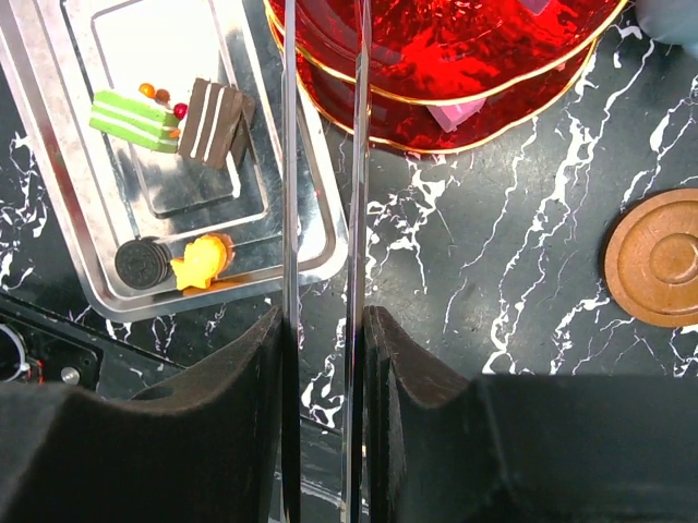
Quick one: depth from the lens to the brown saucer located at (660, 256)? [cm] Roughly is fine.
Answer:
33 centimeters
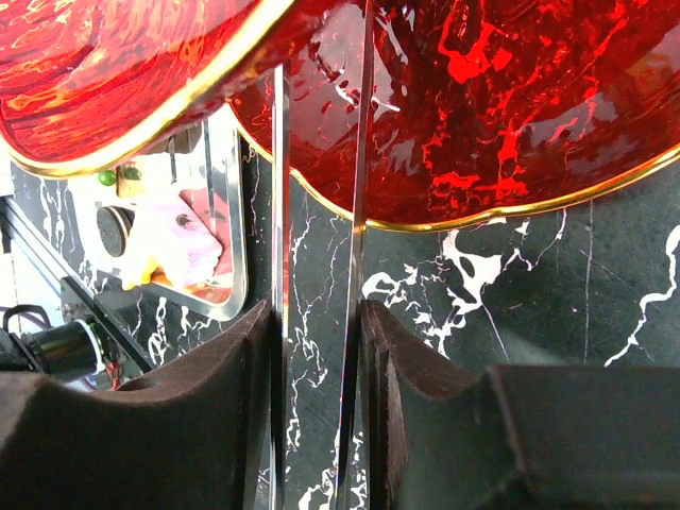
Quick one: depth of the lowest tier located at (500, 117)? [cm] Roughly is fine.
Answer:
16 centimeters
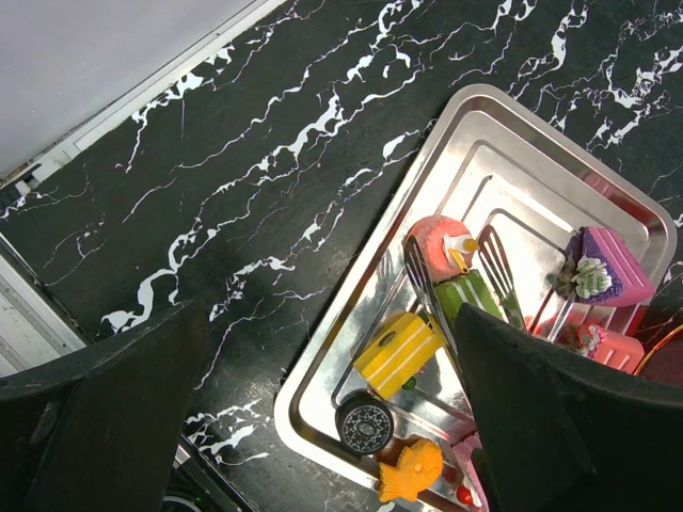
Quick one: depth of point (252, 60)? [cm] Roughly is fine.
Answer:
34 centimeters
